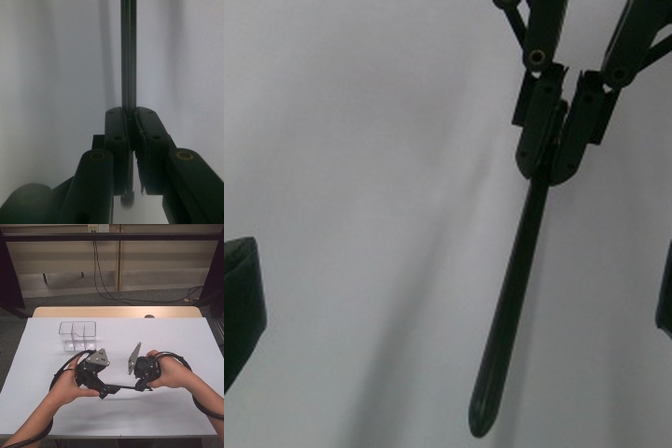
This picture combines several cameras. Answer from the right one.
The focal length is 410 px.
- Estimate how far from the lens pixel x=411, y=428 is. No need to be exact.
- 162 mm
- Estimate how far from the lens pixel x=249, y=94 is. No need to be exact.
- 247 mm
- Estimate how far from the lens pixel x=389, y=428 is. No need to be exact.
- 161 mm
- Estimate how far from the lens pixel x=389, y=165 is. No need to be exact.
- 228 mm
- Estimate how far from the lens pixel x=281, y=352 is. No need to be exact.
- 171 mm
- Estimate how far from the lens pixel x=538, y=258 is. No need to be exact.
- 207 mm
- Let me know the depth of pixel x=332, y=392. No need to be exact.
- 165 mm
- I need the actual distance from pixel x=281, y=352 to pixel x=389, y=165, not the on-screen one. No need to be exact.
- 113 mm
